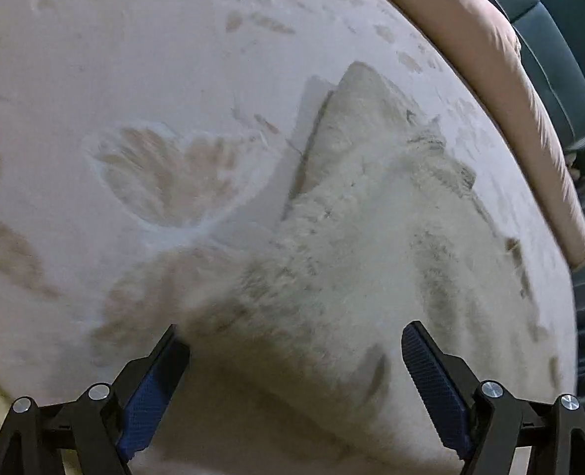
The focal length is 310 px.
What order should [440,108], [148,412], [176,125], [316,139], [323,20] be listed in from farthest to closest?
[440,108] > [323,20] > [316,139] > [176,125] > [148,412]

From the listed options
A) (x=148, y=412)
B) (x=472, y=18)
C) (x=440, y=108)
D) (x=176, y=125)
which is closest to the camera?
(x=148, y=412)

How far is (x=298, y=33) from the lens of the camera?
0.772 ft

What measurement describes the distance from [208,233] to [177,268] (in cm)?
2.1

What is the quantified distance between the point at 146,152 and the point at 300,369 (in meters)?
0.115

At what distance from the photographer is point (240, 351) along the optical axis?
0.111 meters

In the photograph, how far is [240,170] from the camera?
150mm

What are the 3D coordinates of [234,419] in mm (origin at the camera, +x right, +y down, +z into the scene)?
(-24, 75, 110)

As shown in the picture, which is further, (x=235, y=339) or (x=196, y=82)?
(x=196, y=82)

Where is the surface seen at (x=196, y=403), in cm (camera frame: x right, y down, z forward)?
(-3.8, 6.5, 10.4)

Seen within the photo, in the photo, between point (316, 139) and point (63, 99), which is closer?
point (63, 99)

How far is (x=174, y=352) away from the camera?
95 mm

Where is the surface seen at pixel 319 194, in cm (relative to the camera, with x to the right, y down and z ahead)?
(1.4, -2.2, 15.5)

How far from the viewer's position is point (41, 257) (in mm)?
87

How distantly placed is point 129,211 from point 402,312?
0.476 ft

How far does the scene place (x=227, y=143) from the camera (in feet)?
0.495

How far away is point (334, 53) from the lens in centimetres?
25.8

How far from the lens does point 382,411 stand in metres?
0.131

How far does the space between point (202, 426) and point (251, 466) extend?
0.031m

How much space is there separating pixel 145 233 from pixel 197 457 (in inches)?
3.70

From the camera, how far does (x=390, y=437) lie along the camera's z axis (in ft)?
0.433

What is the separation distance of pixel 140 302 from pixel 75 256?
1.25 inches

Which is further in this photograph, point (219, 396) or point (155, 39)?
point (155, 39)
